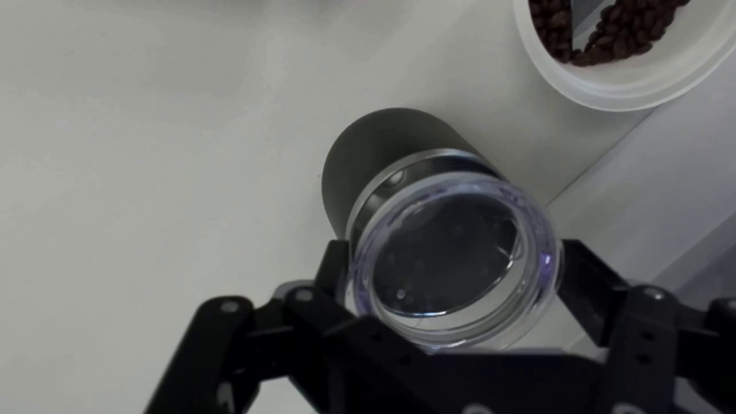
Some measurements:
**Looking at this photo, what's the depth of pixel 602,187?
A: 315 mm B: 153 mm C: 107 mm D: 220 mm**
A

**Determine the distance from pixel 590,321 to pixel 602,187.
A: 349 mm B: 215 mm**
B

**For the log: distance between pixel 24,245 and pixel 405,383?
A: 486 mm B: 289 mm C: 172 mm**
B

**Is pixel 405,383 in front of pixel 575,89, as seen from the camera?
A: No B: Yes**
B

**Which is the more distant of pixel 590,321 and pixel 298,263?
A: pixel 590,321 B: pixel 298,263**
B

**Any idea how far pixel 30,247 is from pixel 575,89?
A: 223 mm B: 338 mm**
B

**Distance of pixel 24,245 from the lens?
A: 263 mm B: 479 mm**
A

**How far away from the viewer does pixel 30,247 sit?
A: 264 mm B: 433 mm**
A

